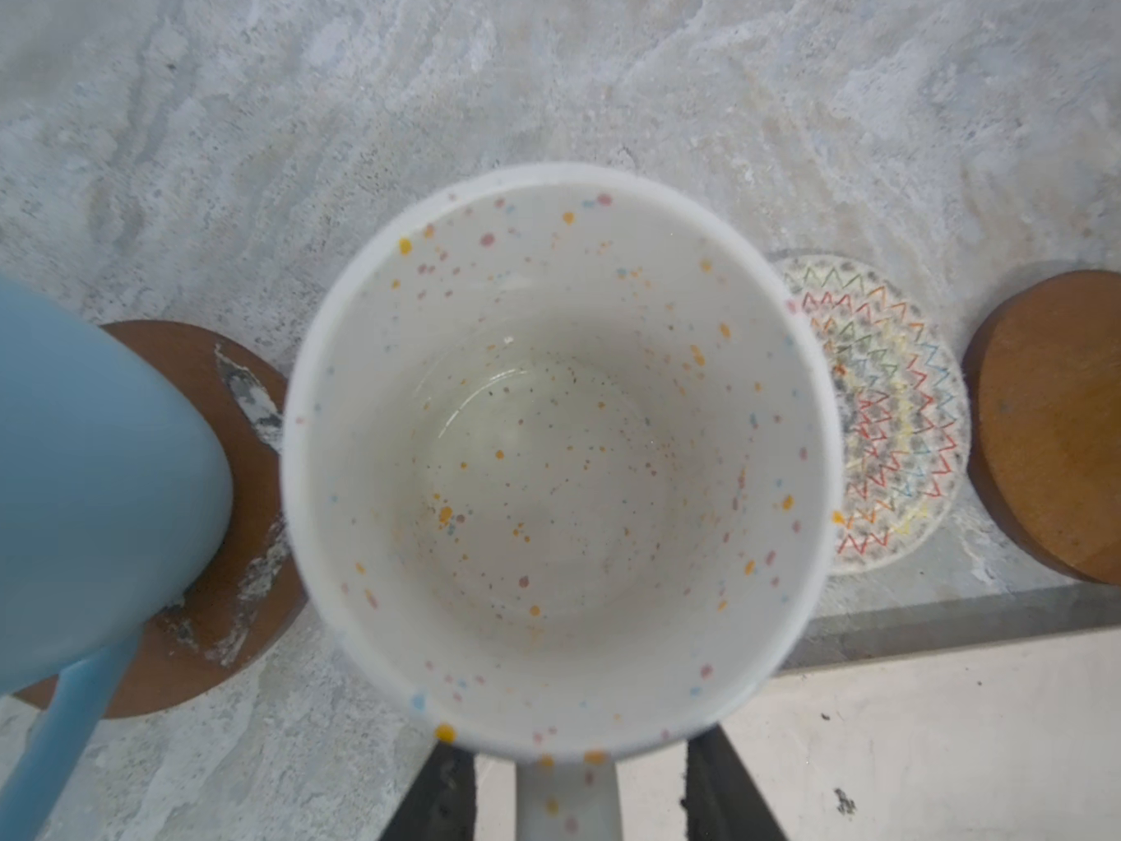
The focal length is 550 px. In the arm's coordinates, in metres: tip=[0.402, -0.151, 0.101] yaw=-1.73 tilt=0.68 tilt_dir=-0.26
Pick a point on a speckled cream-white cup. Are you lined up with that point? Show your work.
Speckled cream-white cup: at (565, 446)
Where the gripper would land if lowered straight down: (568, 750)
Offset right in the image ≈ 0.005 m
Offset up in the image ≈ 0.062 m
Image right, in the arm's axes = (cos(yaw), sin(yaw)) = (cos(-1.73), sin(-1.73)) = (-0.159, -0.987)
Image up, in the arm's axes = (-sin(yaw), cos(yaw)) = (0.987, -0.159)
Move = offset right × image right + offset up × image up = 0.005 × (-0.159, -0.987) + 0.062 × (0.987, -0.159) = (0.060, -0.015) m
Goal = tip + move = (0.402, -0.151) + (0.060, -0.015) = (0.462, -0.166) m
Length of the move = √(0.060² + (-0.015)²) = 0.062 m
Lined up (within 0.02 m)? 0.062 ≥ 0.02, so no
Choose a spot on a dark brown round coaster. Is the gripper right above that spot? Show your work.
Dark brown round coaster: at (209, 634)
Where the gripper would land if lowered straight down: (568, 750)
Offset right in the image ≈ -0.098 m
Offset up in the image ≈ 0.011 m
Image right, in the arm's axes = (cos(yaw), sin(yaw)) = (cos(-1.73), sin(-1.73)) = (-0.159, -0.987)
Image up, in the arm's axes = (-sin(yaw), cos(yaw)) = (0.987, -0.159)
Move = offset right × image right + offset up × image up = -0.098 × (-0.159, -0.987) + 0.011 × (0.987, -0.159) = (0.026, 0.095) m
Goal = tip + move = (0.402, -0.151) + (0.026, 0.095) = (0.428, -0.056) m
Length of the move = √(0.026² + 0.095²) = 0.098 m
Lined up (within 0.02 m)? 0.098 ≥ 0.02, so no
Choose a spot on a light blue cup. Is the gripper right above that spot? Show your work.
Light blue cup: at (17, 490)
Where the gripper would land if lowered straight down: (568, 750)
Offset right in the image ≈ -0.082 m
Offset up in the image ≈ 0.039 m
Image right, in the arm's axes = (cos(yaw), sin(yaw)) = (cos(-1.73), sin(-1.73)) = (-0.159, -0.987)
Image up, in the arm's axes = (-sin(yaw), cos(yaw)) = (0.987, -0.159)
Move = offset right × image right + offset up × image up = -0.082 × (-0.159, -0.987) + 0.039 × (0.987, -0.159) = (0.052, 0.075) m
Goal = tip + move = (0.402, -0.151) + (0.052, 0.075) = (0.454, -0.076) m
Length of the move = √(0.052² + 0.075²) = 0.091 m
Lined up (within 0.02 m)? 0.091 ≥ 0.02, so no
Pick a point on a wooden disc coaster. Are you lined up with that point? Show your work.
Wooden disc coaster: at (1114, 425)
Where the gripper would land if lowered straight down: (568, 750)
Offset right in the image ≈ 0.203 m
Offset up in the image ≈ 0.070 m
Image right, in the arm's axes = (cos(yaw), sin(yaw)) = (cos(-1.73), sin(-1.73)) = (-0.159, -0.987)
Image up, in the arm's axes = (-sin(yaw), cos(yaw)) = (0.987, -0.159)
Move = offset right × image right + offset up × image up = 0.203 × (-0.159, -0.987) + 0.070 × (0.987, -0.159) = (0.037, -0.211) m
Goal = tip + move = (0.402, -0.151) + (0.037, -0.211) = (0.439, -0.362) m
Length of the move = √(0.037² + (-0.211)²) = 0.214 m
Lined up (within 0.02 m)? 0.214 ≥ 0.02, so no
